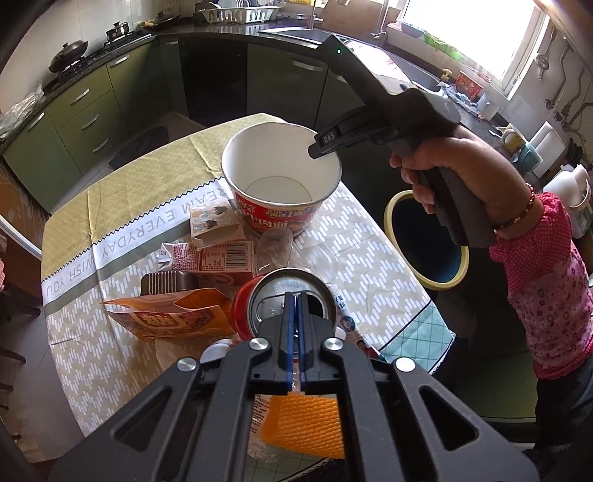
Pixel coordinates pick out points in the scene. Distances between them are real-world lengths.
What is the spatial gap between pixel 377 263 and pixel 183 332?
0.269 meters

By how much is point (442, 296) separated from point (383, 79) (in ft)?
4.259

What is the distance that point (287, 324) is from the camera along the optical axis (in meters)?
0.098

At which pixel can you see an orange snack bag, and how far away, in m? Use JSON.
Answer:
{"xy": [174, 319], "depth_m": 0.166}

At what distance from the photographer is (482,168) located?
11.9cm

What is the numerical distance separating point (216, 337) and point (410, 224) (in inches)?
17.30

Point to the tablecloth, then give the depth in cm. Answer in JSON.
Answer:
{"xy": [122, 230], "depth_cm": 28.7}

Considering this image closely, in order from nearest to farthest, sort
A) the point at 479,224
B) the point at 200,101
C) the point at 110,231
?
the point at 479,224 → the point at 110,231 → the point at 200,101

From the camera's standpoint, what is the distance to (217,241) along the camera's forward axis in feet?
0.764

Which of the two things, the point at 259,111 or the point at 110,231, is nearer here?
the point at 110,231

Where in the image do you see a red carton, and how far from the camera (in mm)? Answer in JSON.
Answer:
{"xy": [215, 260], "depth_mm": 234}

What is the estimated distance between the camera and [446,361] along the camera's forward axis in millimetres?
891

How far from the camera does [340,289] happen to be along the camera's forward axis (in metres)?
0.293

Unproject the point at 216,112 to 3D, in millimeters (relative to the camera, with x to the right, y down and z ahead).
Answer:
(-468, -791, 1158)

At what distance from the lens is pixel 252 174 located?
30.8 cm

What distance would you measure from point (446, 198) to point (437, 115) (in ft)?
0.235

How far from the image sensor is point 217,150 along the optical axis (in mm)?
380

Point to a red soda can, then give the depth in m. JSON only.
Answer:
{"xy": [264, 304], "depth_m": 0.134}

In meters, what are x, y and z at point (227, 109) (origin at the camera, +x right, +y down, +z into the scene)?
(-0.374, -0.754, 1.088)

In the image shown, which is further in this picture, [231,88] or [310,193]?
[231,88]

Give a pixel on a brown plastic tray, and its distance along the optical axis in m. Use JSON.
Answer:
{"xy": [167, 284], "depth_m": 0.203}

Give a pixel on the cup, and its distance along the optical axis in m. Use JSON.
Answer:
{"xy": [282, 174], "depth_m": 0.328}

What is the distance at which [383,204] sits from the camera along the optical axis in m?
0.943
